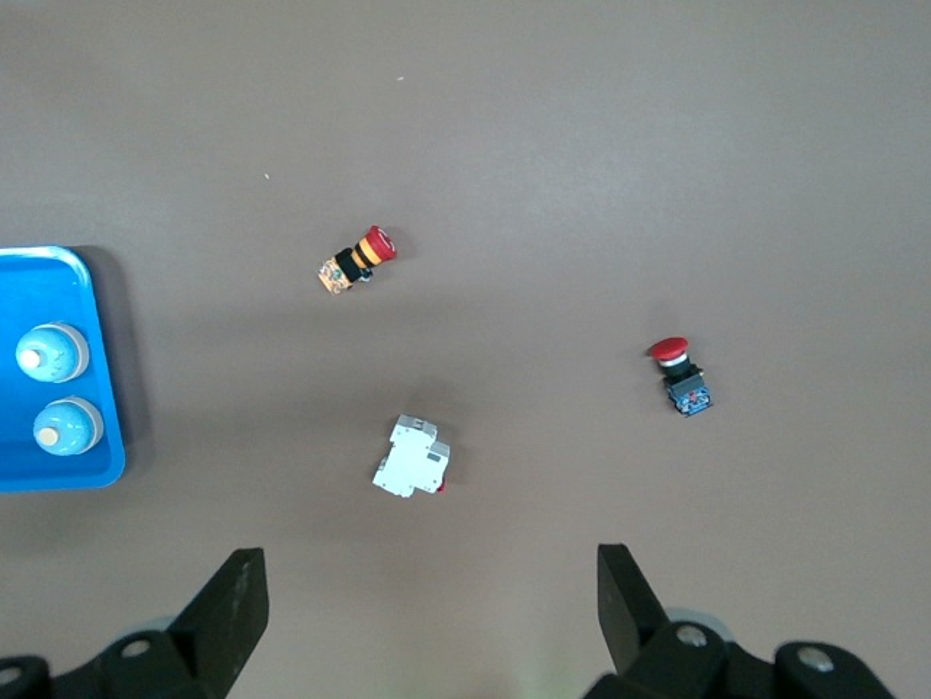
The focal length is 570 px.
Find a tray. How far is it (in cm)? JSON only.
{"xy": [47, 287], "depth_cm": 60.2}
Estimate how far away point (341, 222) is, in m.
0.58
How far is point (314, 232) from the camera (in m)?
0.58
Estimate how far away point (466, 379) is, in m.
0.61
